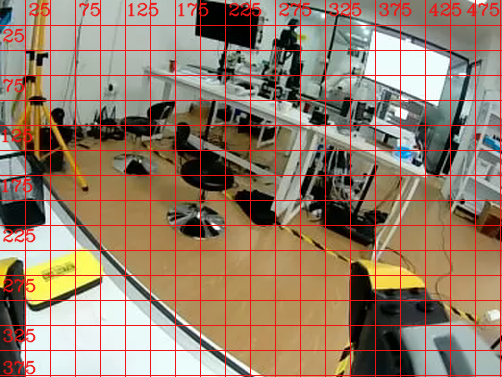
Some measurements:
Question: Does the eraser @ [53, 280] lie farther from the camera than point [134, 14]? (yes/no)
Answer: No.

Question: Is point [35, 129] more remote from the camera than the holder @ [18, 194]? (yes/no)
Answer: Yes.

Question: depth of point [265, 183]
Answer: 9 ft.

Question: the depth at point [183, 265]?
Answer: 5 ft.

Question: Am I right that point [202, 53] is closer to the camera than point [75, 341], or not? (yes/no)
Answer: No.

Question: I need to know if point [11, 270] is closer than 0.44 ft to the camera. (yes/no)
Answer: Yes.

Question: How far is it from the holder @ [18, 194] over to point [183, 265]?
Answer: 4 ft.

